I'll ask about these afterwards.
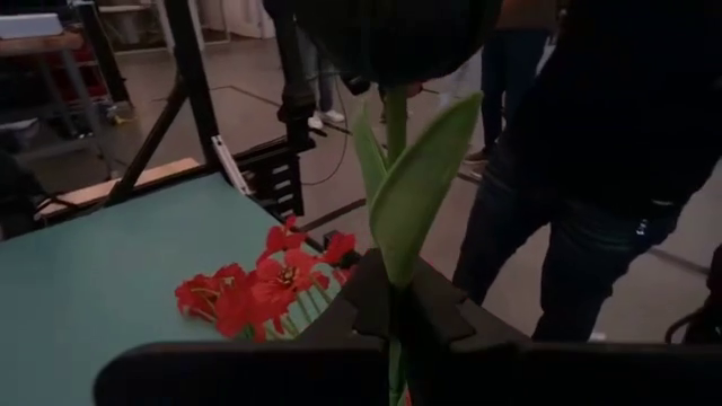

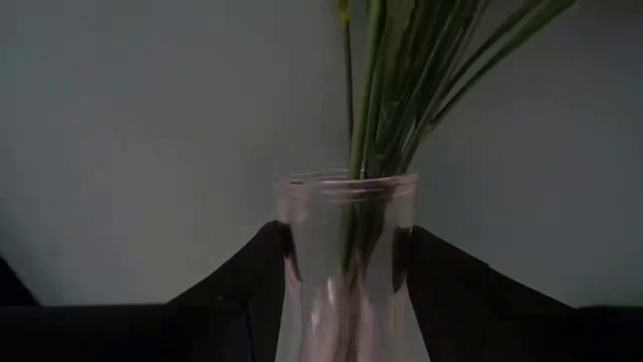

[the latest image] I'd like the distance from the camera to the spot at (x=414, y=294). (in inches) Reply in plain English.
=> 3.6 inches.
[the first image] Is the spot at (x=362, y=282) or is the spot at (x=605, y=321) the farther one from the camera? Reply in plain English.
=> the spot at (x=605, y=321)
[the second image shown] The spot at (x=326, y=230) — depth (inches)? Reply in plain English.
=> I'd say 3.9 inches.
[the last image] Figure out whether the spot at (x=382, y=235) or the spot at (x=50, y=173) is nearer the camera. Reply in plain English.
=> The spot at (x=382, y=235) is nearer the lens.
